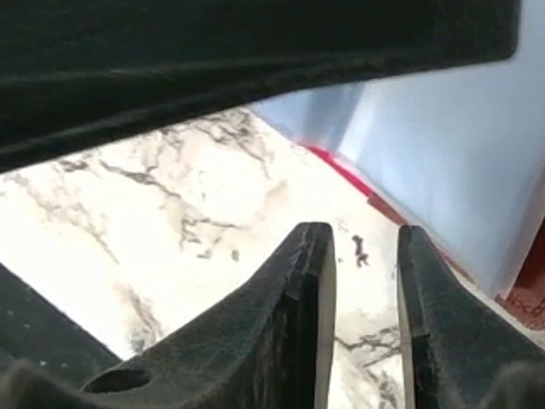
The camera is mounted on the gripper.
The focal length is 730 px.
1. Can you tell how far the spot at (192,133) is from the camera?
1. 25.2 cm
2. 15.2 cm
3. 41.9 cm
1
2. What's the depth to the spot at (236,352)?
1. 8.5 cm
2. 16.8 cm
1
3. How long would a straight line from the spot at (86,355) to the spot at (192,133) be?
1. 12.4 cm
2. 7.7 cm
1
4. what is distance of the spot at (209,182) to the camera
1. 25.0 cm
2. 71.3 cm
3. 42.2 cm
1
